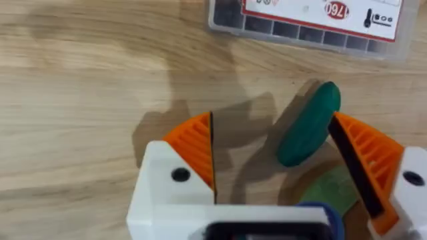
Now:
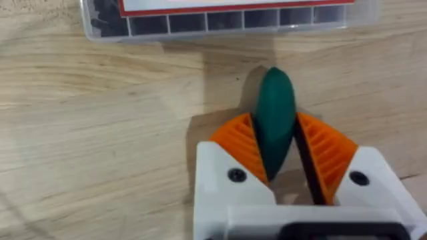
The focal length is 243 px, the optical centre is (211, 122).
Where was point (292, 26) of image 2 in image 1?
[353, 50]
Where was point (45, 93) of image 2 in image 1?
[141, 62]
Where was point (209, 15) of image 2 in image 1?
[301, 27]
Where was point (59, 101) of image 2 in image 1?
[151, 72]
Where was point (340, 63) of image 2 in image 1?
[365, 86]
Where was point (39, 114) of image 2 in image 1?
[130, 79]
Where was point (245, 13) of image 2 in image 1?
[325, 32]
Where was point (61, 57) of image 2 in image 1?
[163, 34]
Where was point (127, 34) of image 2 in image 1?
[240, 27]
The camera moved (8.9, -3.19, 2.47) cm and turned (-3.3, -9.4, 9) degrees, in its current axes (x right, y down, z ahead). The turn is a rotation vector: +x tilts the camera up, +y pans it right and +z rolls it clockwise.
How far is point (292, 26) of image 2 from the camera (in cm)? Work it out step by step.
In image 1: (353, 50)
Lens distortion: small
Without the rotation = (353, 50) rotated by (3.3, 9.4, -9) degrees = (400, -3)
Parallax in x = 400 - 292 = 108 px
Pixels from centre = 400 - 211 = 189 px
Depth = (focal length · move right - pixels from centre · move ahead) / parallax = (243 · 8.9 - 189 · 2.47) / 108 = (2162.7 - 466.83) / 108 = 1695.87 / 108 = 15.7 cm
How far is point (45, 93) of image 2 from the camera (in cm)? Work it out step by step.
In image 1: (141, 62)
Lens distortion: small
Without the rotation = (141, 62) rotated by (3.3, 9.4, -9) degrees = (172, 58)
Parallax in x = 172 - 45 = 127 px
Pixels from centre = 172 - 211 = -39 px
Depth = (focal length · move right - pixels from centre · move ahead) / parallax = (243 · 8.9 - (-39) · 2.47) / 127 = (2162.7 - (-96.33)) / 127 = 2259.03 / 127 = 17.8 cm
